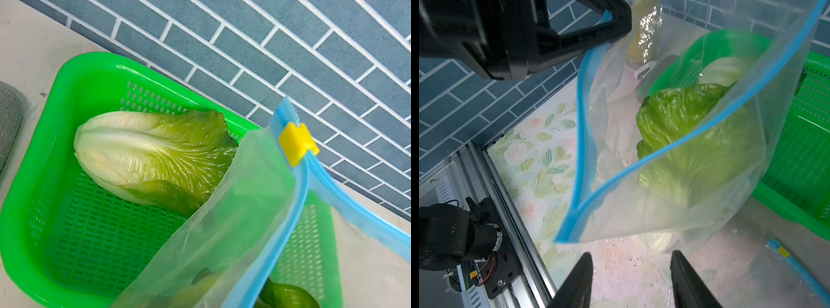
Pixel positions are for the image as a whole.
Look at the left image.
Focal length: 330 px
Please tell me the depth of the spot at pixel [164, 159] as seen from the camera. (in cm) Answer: About 35.3 centimeters.
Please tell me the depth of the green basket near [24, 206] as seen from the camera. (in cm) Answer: About 26.6 centimeters.
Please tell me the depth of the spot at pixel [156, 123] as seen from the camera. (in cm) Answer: About 37.0 centimeters.
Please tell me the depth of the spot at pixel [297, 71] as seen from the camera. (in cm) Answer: About 51.9 centimeters.
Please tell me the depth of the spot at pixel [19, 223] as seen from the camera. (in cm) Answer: About 25.7 centimeters.
